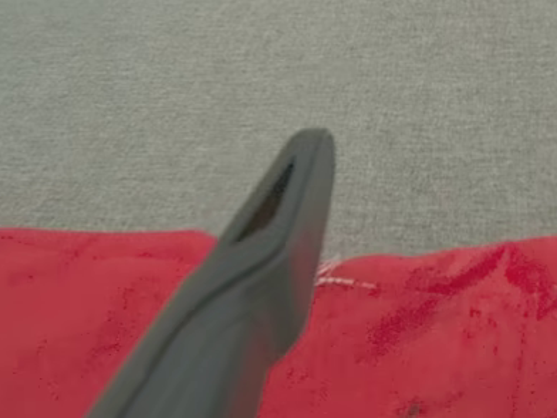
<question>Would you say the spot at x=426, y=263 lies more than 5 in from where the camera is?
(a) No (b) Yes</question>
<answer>b</answer>
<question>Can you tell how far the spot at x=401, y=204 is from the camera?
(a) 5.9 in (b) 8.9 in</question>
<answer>b</answer>
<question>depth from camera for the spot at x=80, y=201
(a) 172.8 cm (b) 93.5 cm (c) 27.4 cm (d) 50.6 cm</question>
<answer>c</answer>
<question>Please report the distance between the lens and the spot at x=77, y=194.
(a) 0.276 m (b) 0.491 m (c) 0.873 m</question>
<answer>a</answer>
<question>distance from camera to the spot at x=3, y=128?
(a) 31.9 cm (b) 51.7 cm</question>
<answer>a</answer>
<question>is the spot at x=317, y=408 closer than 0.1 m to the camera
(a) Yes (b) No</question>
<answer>b</answer>
